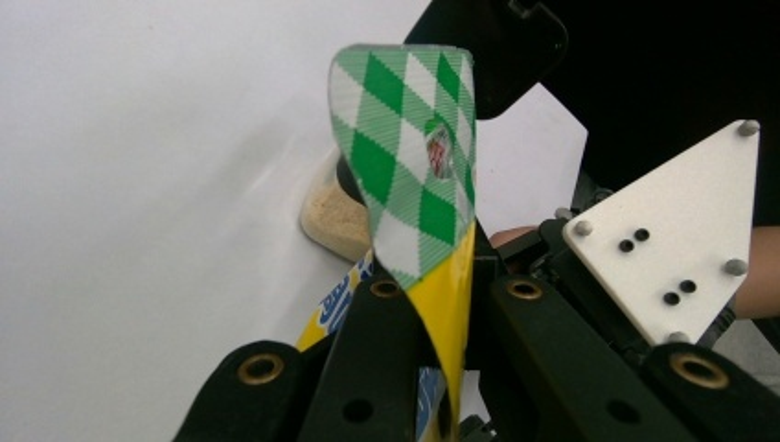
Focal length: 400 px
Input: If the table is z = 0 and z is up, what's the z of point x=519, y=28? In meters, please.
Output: ~0.148m
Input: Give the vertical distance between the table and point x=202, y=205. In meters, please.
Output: ~0.000m
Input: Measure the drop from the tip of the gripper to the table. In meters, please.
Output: ~0.156m
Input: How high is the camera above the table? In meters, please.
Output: ~0.239m
